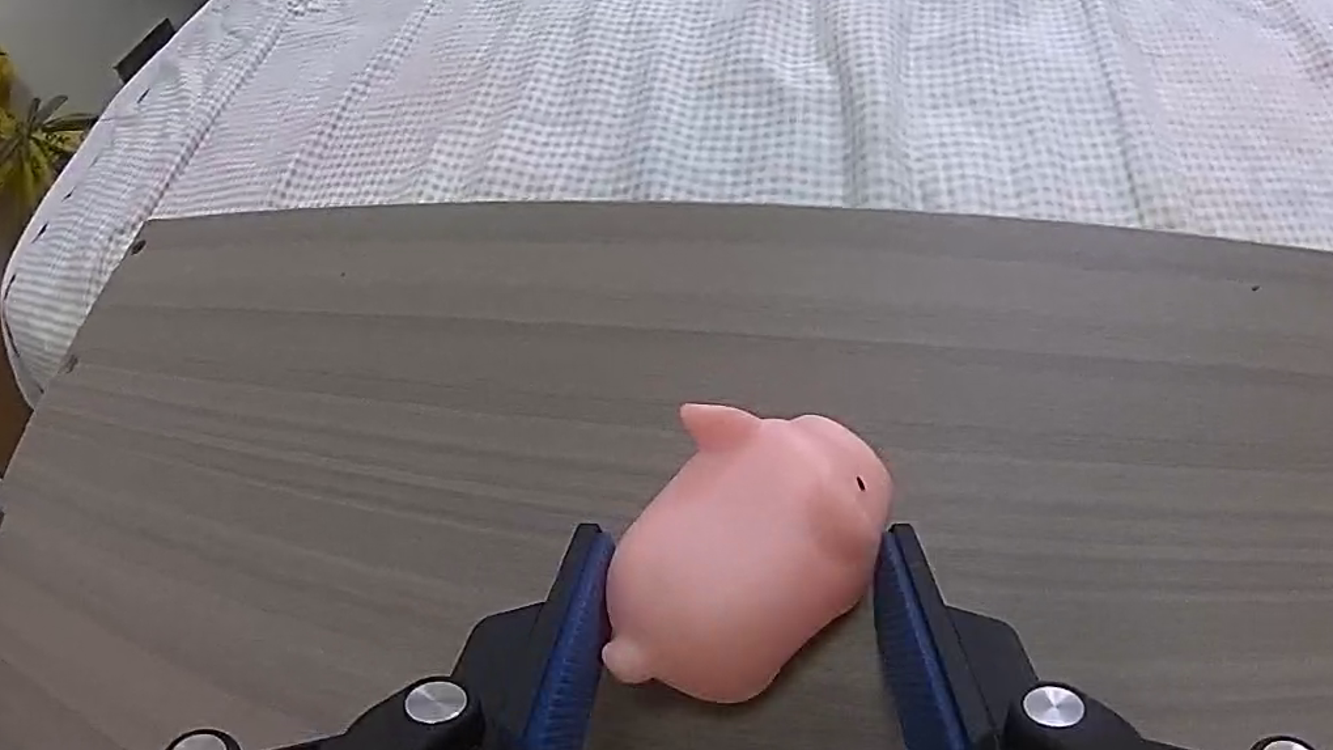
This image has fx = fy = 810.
Please check if the pink rubber pig at pixel 759,576's width goes beyond 2 cm.
(a) No (b) Yes
=> b
Give me the depth of the pink rubber pig at pixel 759,576.
(a) 4.5 cm (b) 10.7 cm (c) 16.4 cm (d) 7.0 cm
=> b
Report the depth value at the wooden table at pixel 1129,473.
(a) 9.2 cm (b) 13.0 cm
=> b
Let me check the distance from the wooden table at pixel 1129,473 to the pink rubber pig at pixel 759,576.
(a) 7.1 cm (b) 3.8 cm
=> a
